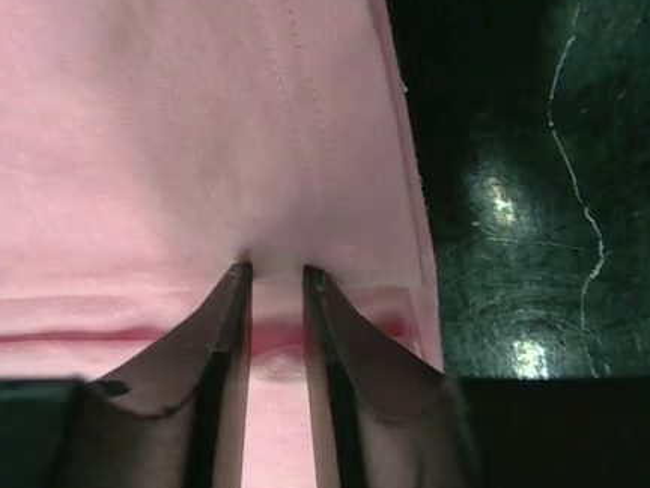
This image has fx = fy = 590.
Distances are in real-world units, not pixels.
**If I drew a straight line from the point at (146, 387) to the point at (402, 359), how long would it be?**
~0.037 m

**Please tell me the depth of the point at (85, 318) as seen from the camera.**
~0.171 m

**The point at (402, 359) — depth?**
~0.090 m

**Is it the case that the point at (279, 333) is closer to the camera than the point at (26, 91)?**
Nope

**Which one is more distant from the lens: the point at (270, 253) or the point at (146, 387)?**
The point at (270, 253)

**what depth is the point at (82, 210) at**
~0.149 m

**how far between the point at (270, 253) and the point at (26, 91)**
~0.070 m

